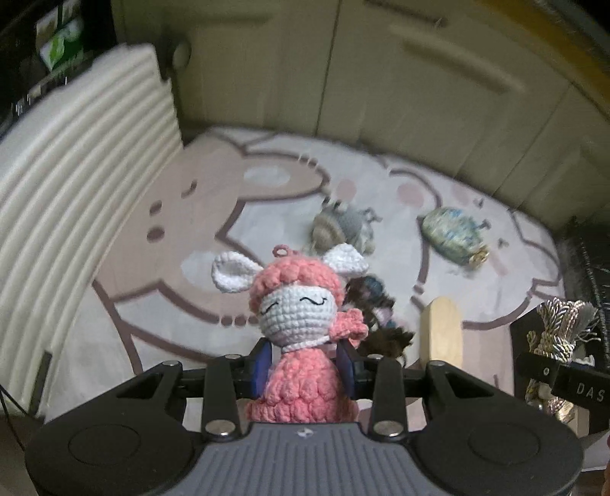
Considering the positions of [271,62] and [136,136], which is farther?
[271,62]

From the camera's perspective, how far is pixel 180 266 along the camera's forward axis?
304 millimetres

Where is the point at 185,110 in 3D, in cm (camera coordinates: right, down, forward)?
(-21.9, -30.7, 41.5)

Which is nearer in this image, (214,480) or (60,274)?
(214,480)

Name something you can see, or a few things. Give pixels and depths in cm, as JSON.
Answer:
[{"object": "ribbed cushion", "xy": [76, 191], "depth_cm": 22.7}, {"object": "patterned mat", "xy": [153, 305], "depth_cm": 27.8}]

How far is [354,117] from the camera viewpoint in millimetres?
395

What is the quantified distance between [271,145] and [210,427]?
434 mm

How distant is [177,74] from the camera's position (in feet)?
1.143

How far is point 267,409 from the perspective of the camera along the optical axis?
11.3 cm

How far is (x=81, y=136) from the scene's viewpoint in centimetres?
20.2

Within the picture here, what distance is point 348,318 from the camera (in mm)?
148

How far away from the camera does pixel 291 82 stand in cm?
35.9

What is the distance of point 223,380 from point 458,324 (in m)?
0.281

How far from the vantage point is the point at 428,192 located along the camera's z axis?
413 mm

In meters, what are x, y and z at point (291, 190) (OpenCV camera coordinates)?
(-0.021, -0.122, 0.377)

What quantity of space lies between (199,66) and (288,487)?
50.8 centimetres

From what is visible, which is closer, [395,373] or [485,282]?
[395,373]

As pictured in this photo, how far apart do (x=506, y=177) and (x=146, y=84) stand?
1.931 feet
